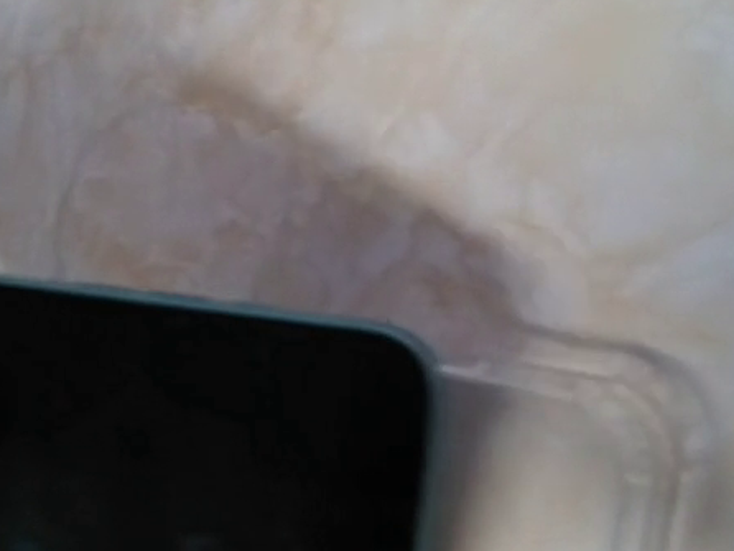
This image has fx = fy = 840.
1. what depth is pixel (675, 333) at
12.5 cm
2. If I'm looking through this camera, how far away is pixel (79, 143)?
26.1 cm
3. Depth ordering question: pixel (269, 341) in front of pixel (76, 92) relative to the camera? (yes/no)
yes
4. What's the range from the camera to pixel (353, 324)?
13.4 cm
5. Length of the straight line joining pixel (353, 324) and pixel (76, 92)?
17.9 cm
